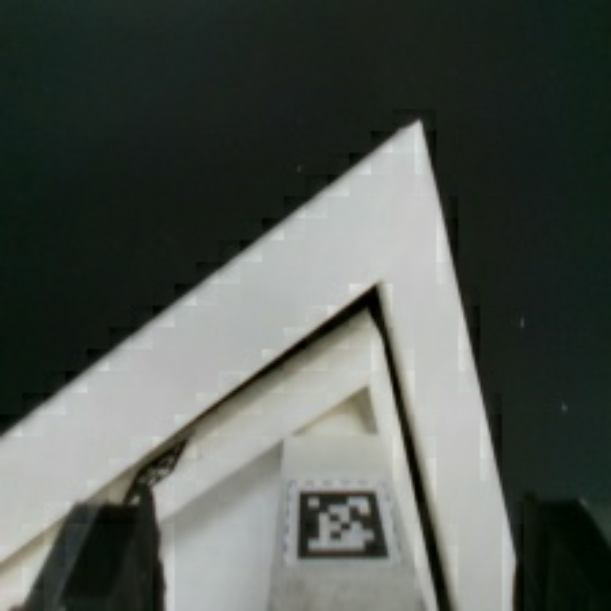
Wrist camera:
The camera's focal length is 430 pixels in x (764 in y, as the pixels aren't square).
Operator: How far is the spot at pixel x=290, y=137 from me, looking through this camera?
Robot: 15.2 centimetres.
Operator: How far is the spot at pixel x=72, y=429 from me, looking through this camera?
Robot: 13.4 centimetres.
Operator: Depth of the spot at pixel x=383, y=568 from the viewer?
Robot: 8.8 centimetres.
Operator: Work out how far the spot at pixel x=369, y=225 is from the camera's viewpoint.
Robot: 12.6 centimetres.
